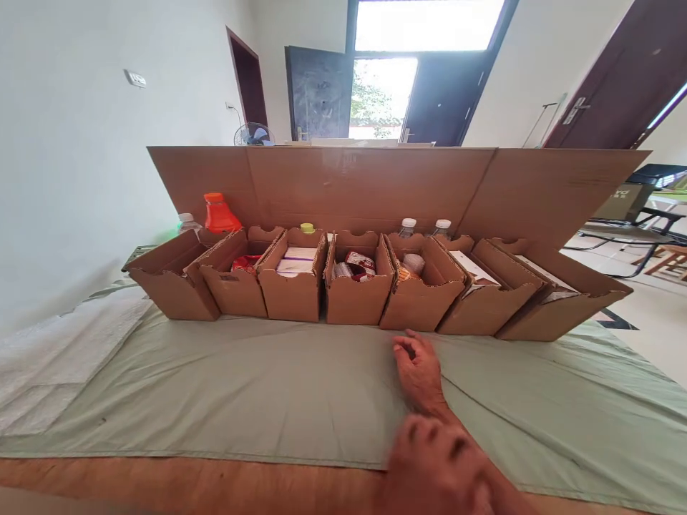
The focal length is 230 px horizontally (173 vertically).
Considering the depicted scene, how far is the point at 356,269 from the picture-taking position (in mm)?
537

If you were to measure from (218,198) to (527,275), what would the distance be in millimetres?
671

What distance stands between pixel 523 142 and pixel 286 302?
4.613 metres

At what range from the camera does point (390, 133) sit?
7.461 meters

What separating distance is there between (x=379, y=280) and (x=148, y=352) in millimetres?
475

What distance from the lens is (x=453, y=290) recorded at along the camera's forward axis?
0.397 metres

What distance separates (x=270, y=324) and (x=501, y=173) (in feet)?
2.190

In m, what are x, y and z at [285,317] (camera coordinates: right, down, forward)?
(-0.131, 0.176, 0.488)

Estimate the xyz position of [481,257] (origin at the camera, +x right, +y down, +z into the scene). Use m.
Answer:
(0.316, 0.001, 0.553)

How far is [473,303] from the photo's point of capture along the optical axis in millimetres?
408

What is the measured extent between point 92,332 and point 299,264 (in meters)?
0.451

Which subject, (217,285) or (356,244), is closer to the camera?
(217,285)

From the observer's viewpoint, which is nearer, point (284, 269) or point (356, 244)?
point (284, 269)

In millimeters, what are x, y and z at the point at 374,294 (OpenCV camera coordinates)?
(56, 93, 430)

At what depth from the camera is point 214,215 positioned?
0.548m

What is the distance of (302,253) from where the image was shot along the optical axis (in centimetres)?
57.6

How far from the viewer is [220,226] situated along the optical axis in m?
0.568

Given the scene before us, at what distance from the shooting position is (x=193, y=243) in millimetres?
559

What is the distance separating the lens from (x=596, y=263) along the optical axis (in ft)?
7.295

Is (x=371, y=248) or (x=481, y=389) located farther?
(x=371, y=248)

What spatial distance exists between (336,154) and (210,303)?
0.514m
